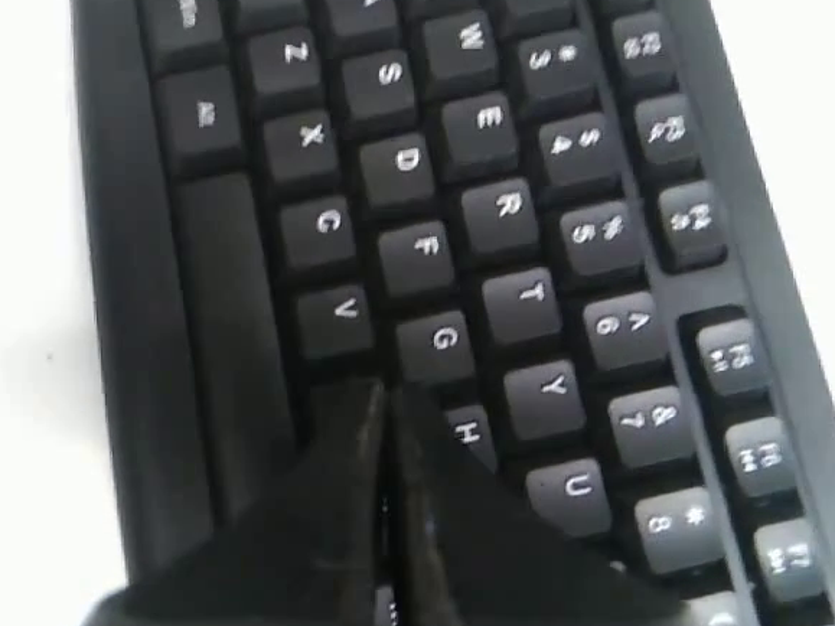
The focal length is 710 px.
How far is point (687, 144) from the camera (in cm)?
15.1
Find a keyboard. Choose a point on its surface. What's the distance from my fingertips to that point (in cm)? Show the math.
Where the fingertips would meet: pixel (387, 472), depth ≈ 12.0 cm
Keyboard: pixel (493, 215), depth ≈ 14.9 cm
Ahead = object depth - fingertip depth = 14.9 - 12.0 = 2.9 cm
Right of the fingertips ≈ 2.3 cm
Down from the fingertips ≈ -4.6 cm
Total distance = sqrt(ahead^2 + right^2 + down^2) = sqrt(2.9^2 + 2.3^2 + (-4.6)^2) = 5.9 cm
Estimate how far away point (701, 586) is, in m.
0.136
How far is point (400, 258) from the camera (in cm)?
14.7
